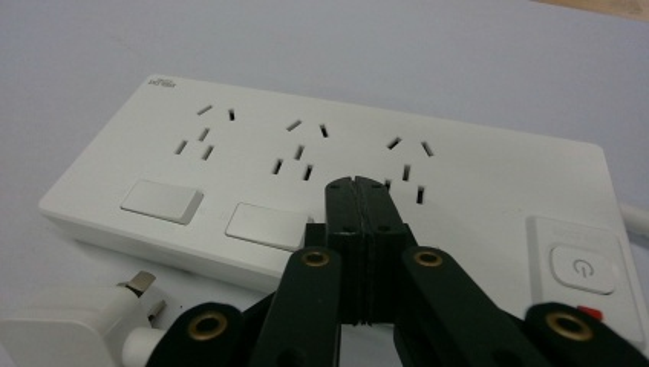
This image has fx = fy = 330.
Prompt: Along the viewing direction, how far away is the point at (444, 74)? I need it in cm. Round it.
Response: 20

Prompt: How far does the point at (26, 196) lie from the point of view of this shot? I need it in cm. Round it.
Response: 16

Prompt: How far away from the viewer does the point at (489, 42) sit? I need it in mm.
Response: 218

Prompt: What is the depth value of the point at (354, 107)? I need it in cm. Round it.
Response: 15

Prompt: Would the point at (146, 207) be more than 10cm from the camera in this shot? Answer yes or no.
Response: yes

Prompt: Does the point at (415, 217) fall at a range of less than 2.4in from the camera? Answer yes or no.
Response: no

